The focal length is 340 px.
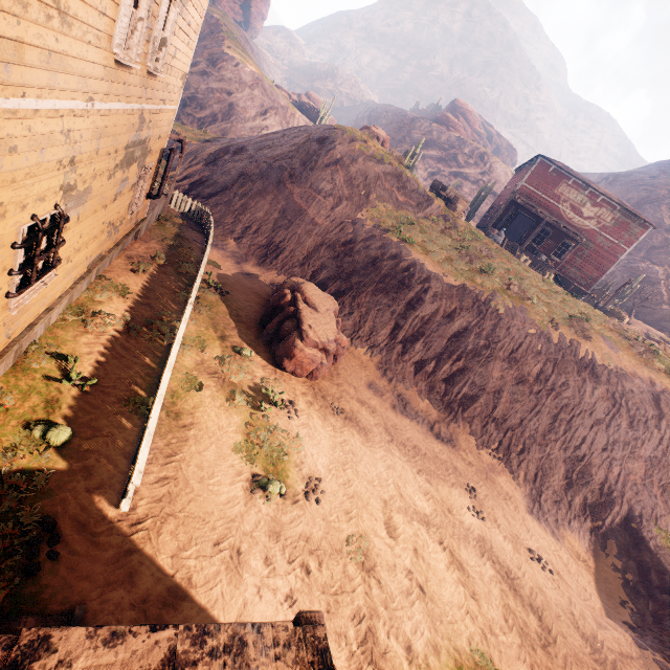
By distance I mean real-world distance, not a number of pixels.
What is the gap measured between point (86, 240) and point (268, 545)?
302 inches

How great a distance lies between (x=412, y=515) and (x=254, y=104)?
1864 inches

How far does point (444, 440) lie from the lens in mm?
12992

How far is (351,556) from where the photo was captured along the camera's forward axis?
7.08 metres

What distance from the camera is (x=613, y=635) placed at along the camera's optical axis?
28.4 ft

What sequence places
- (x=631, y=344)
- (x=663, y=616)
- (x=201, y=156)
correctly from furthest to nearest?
1. (x=201, y=156)
2. (x=631, y=344)
3. (x=663, y=616)

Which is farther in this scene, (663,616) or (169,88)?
(663,616)

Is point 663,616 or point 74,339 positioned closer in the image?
point 74,339

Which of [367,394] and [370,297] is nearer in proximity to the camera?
[367,394]

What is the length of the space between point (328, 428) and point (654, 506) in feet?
44.5

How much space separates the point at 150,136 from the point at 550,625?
54.4ft

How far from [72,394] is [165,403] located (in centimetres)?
174

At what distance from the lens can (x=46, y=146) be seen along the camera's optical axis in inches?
184

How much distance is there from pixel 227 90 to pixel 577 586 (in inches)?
1972

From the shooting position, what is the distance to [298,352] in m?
10.7

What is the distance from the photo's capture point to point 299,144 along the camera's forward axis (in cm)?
2091

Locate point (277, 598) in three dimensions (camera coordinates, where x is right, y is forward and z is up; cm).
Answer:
(-98, 575, -452)

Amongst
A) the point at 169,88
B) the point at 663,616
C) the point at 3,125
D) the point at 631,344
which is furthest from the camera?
the point at 631,344

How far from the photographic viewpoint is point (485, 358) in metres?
14.9

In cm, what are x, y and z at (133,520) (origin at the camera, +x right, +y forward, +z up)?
(-338, 562, -312)

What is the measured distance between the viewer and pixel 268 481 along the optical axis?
745 centimetres

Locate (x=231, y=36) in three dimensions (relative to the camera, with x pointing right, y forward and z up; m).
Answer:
(-13.67, 44.41, 39.62)

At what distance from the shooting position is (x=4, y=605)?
4.18 meters
